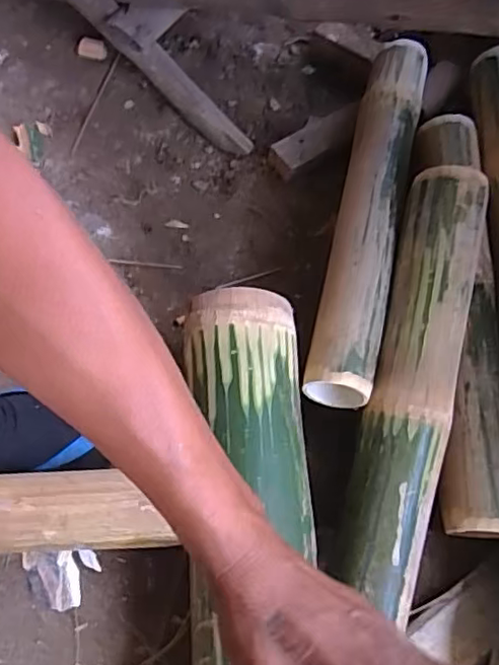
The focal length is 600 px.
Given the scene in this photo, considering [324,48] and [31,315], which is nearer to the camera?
[31,315]

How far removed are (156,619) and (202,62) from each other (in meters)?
0.73

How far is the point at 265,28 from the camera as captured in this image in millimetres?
909

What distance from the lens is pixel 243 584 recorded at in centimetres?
29.9

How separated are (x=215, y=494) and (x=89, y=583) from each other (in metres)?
0.34

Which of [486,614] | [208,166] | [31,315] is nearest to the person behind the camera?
[31,315]

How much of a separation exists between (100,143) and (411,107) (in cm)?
38.3

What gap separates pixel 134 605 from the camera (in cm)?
56.7

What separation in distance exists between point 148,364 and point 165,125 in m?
0.61

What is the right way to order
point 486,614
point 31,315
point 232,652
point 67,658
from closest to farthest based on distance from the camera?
1. point 31,315
2. point 232,652
3. point 67,658
4. point 486,614

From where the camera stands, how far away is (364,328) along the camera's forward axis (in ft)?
1.94

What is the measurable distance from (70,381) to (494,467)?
465 mm

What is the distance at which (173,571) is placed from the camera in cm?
58.1

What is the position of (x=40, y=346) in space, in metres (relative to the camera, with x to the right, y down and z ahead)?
(-0.096, 0.006, 0.267)

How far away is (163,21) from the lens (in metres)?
0.73

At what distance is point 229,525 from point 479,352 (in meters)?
0.43

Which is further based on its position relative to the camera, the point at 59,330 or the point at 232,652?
the point at 232,652

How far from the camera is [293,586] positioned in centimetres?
30.5

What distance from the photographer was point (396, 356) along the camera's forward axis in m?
0.60

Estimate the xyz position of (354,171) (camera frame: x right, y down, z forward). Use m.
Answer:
(0.114, -0.178, 0.687)

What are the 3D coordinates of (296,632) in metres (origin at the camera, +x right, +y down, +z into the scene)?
(0.021, 0.141, 0.286)

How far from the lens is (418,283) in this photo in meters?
0.61
